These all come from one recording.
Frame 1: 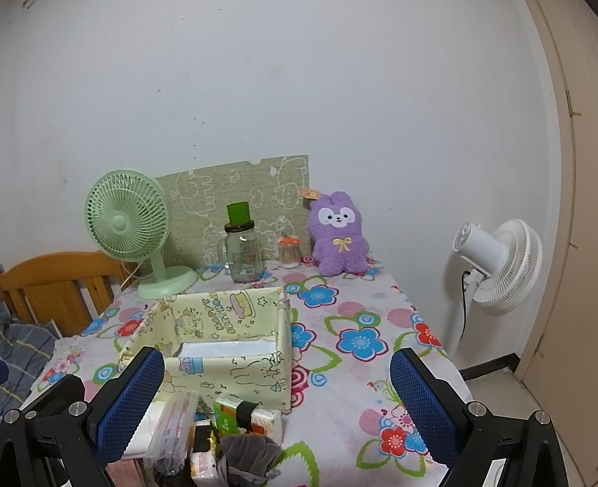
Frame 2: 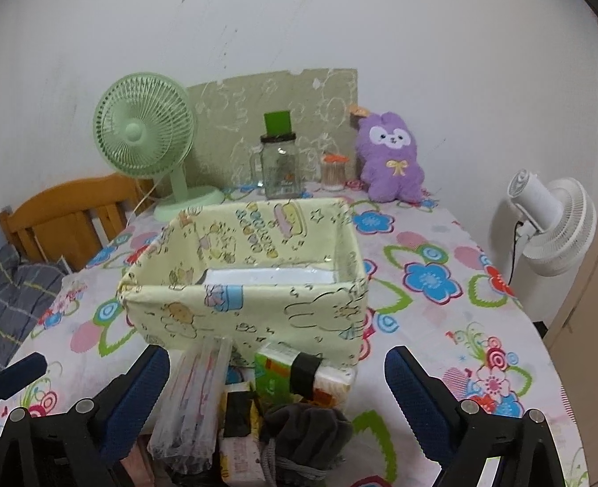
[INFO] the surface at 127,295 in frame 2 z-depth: 18cm
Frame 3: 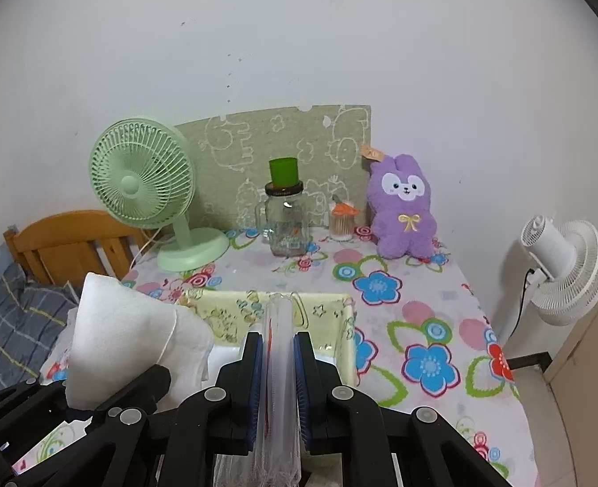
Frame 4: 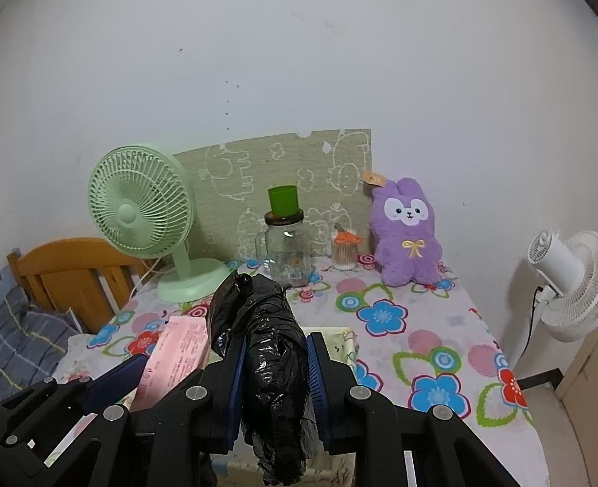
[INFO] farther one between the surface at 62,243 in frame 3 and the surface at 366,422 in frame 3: the surface at 62,243 in frame 3
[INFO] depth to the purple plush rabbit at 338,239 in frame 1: 63cm
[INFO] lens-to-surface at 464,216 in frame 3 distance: 60cm
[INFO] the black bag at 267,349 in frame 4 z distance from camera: 10cm
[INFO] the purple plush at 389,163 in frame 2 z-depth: 51cm
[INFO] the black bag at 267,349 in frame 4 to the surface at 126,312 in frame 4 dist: 53cm
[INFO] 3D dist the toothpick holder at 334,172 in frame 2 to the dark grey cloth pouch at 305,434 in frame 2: 52cm
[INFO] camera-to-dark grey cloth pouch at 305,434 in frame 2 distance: 13cm
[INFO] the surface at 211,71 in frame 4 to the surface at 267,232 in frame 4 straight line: 39cm
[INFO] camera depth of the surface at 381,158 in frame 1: 71cm
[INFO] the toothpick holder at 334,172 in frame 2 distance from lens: 58cm
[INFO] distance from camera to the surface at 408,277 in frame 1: 82cm
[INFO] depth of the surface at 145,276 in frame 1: 68cm
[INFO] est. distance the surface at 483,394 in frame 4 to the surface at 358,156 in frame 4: 49cm
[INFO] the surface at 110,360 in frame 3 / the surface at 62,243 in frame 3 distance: 97cm
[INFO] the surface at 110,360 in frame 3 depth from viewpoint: 9cm
